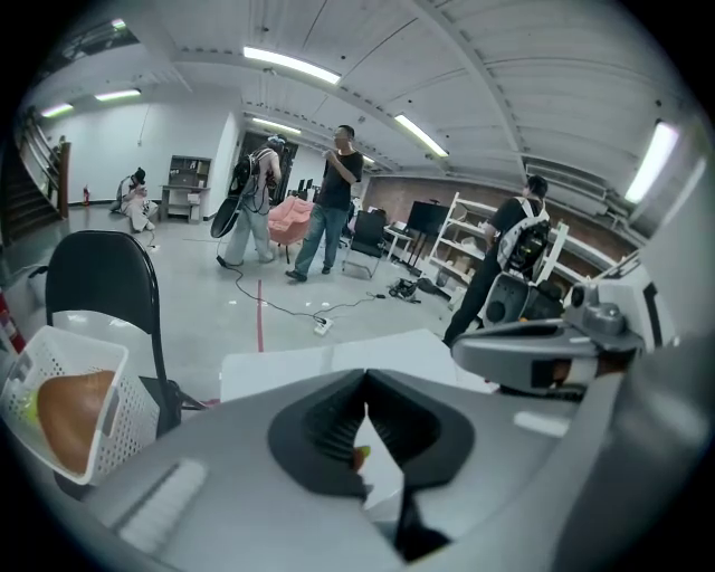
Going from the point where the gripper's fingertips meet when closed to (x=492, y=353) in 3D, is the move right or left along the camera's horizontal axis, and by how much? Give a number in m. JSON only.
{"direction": "right", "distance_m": 0.083}

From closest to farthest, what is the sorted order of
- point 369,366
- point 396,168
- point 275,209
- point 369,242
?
point 369,366
point 275,209
point 369,242
point 396,168

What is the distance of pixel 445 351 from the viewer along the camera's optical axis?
0.800 meters

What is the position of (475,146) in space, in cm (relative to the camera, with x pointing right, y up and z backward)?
(200.0, 248.2, -214.8)

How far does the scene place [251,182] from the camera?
129.7 cm

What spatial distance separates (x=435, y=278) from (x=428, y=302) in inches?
45.49

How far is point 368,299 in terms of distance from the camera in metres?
1.998

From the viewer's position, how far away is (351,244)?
2.416 meters

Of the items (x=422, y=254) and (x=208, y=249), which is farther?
(x=422, y=254)

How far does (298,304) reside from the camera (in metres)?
1.462

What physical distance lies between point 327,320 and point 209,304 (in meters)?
0.964

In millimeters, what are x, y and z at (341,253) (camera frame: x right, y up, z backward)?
(-453, 685, -3454)

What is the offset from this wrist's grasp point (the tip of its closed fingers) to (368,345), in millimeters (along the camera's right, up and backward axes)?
(13, -197, -569)

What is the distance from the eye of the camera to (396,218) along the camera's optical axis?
484.4cm

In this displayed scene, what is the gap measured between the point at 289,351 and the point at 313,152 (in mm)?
6407

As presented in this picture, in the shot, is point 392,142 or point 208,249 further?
point 392,142

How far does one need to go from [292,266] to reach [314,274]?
32.3 cm

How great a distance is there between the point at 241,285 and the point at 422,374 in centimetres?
162.9

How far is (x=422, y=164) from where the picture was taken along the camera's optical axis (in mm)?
4028

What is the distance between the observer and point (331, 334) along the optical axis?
1.271 meters

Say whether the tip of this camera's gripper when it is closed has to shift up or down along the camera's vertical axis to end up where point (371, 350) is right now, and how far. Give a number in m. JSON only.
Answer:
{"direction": "down", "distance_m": 0.210}

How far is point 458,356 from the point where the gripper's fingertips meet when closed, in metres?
0.069

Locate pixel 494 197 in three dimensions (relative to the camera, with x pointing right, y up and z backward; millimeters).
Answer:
(2690, 1822, -2698)

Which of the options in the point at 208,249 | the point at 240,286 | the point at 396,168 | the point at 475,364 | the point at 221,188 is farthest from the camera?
the point at 396,168

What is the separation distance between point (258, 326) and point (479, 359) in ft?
4.237

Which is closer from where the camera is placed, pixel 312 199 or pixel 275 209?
pixel 275 209

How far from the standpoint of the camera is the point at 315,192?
9.238ft
